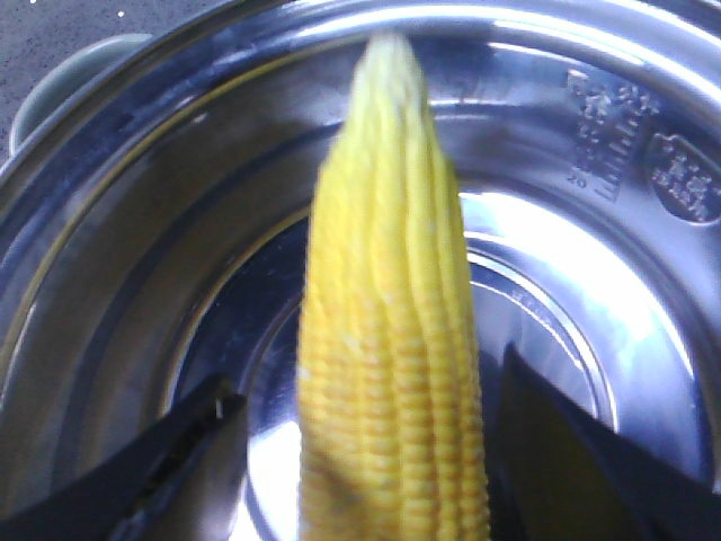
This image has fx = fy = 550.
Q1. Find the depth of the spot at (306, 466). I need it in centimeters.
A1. 11.4 cm

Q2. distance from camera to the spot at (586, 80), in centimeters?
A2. 15.2 cm

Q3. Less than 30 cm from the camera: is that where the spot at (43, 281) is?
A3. Yes

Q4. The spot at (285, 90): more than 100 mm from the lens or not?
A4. Yes

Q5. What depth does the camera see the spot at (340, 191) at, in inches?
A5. 4.6 in

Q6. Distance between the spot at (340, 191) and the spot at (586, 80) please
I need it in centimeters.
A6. 8.1 cm

